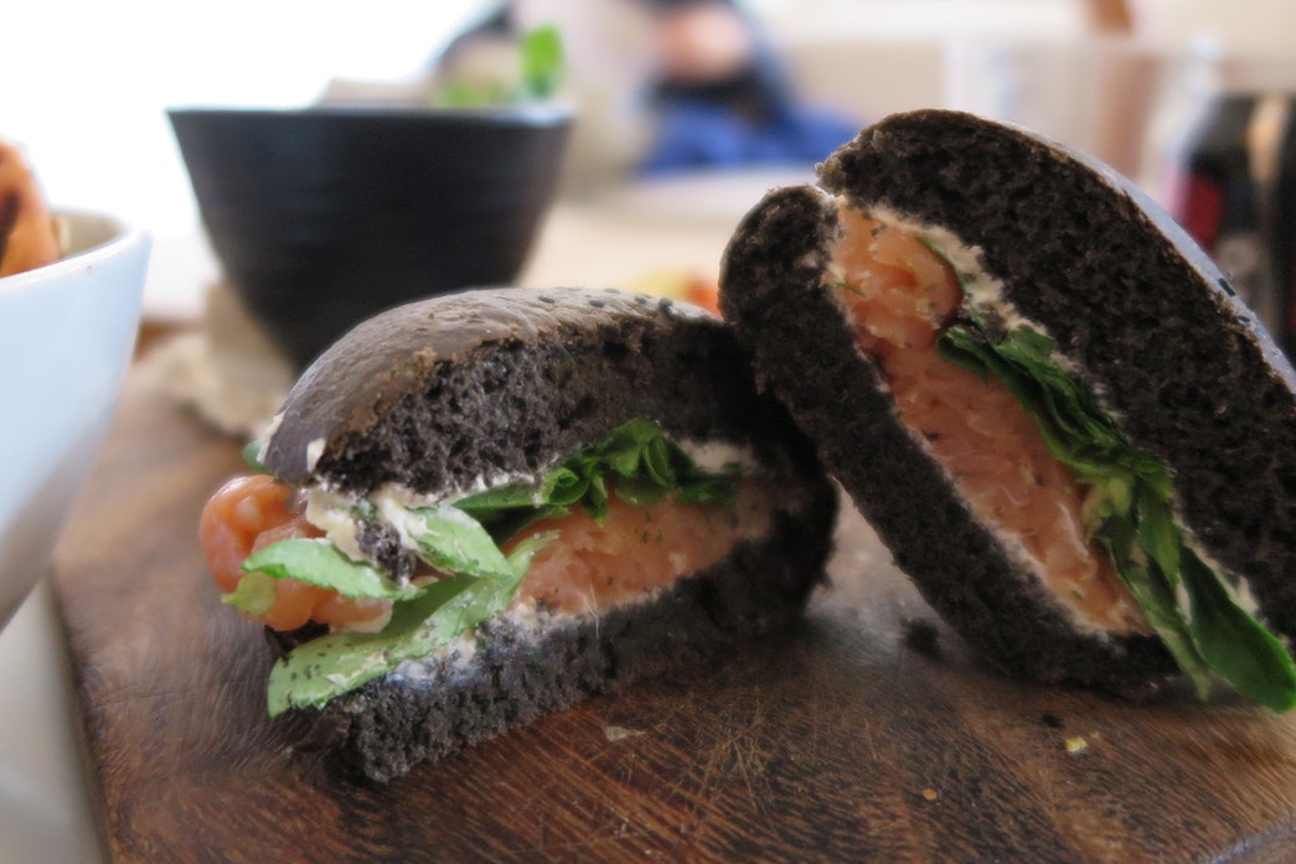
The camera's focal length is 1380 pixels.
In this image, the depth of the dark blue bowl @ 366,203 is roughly 402 mm.
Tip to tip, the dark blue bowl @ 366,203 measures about 105 mm.
